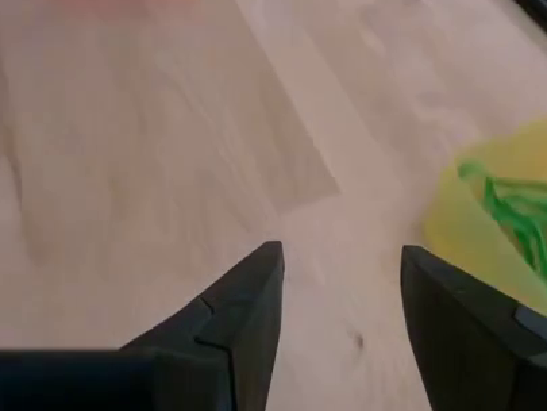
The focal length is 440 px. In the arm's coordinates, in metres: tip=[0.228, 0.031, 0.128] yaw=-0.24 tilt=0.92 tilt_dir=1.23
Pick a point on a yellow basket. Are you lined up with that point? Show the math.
Yellow basket: at (485, 244)
Spot straight below the gripper: (290, 365)
Gap right in the picture ≈ 0.100 m
Gap up in the picture ≈ 0.056 m
Picture right, in the arm's axes = (cos(yaw), sin(yaw)) = (cos(-0.24), sin(-0.24)) = (0.971, -0.238)
Picture up, in the arm's axes = (-sin(yaw), cos(yaw)) = (0.238, 0.971)
Move = gap right × picture right + gap up × picture up = 0.100 × (0.971, -0.238) + 0.056 × (0.238, 0.971) = (0.110, 0.031) m
Goal = tip + move = (0.228, 0.031) + (0.110, 0.031) = (0.338, 0.062) m
Distance to move = √(0.110² + 0.031²) = 0.114 m
Lined up (within 0.02 m)? 0.114 ≥ 0.02, so no
